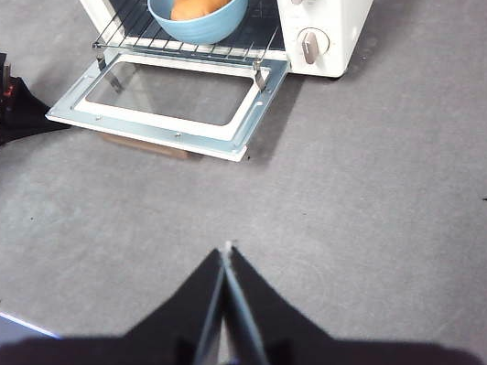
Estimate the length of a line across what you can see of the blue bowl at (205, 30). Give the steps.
Actual size ≈ 11.9 cm
Opposite edges: (147, 2), (247, 2)
Size in pixels = 247 − 147 = 100 px
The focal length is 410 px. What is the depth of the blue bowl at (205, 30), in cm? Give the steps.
Distance from the camera = focal length × actual size ÷ size in pixels = 410 × 11.9 ÷ 100 = 48.8 cm
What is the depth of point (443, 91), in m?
0.484
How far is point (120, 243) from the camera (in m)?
0.479
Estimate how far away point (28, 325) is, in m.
0.449
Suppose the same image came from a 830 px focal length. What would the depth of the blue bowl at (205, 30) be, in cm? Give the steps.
Distance from the camera = focal length × actual size ÷ size in pixels = 830 × 11.9 ÷ 100 = 98.8 cm
